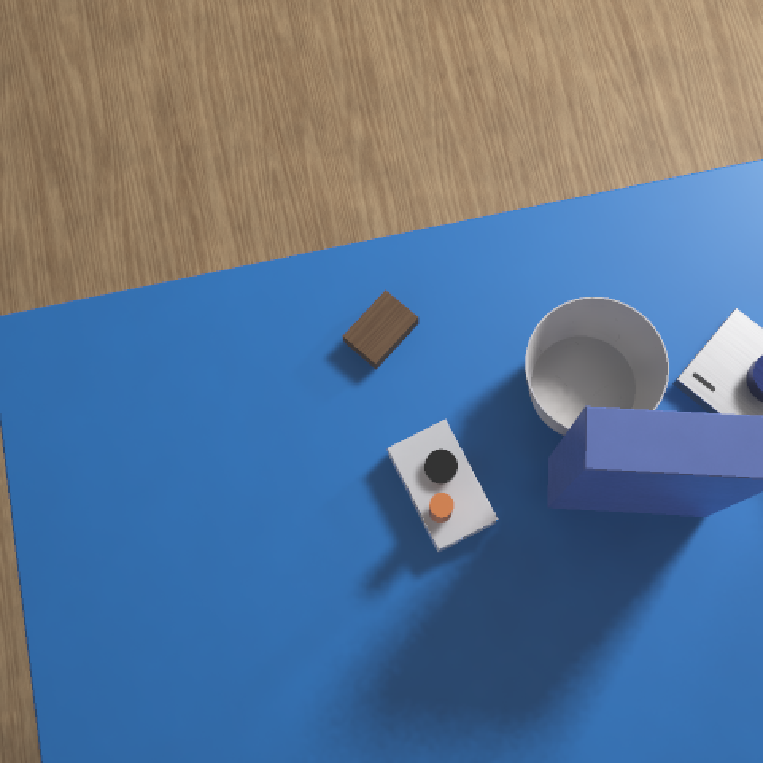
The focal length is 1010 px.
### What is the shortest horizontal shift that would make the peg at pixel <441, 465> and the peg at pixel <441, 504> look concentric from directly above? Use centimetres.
3.4 centimeters.

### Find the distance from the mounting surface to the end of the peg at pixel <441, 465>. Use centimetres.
0.8 centimeters.

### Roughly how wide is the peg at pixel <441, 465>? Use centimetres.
2.6 centimeters.

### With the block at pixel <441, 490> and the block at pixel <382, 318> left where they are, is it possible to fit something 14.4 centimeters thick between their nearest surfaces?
No.

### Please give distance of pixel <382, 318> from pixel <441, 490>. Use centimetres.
15.0 centimeters.

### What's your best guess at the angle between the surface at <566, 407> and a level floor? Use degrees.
0 degrees.

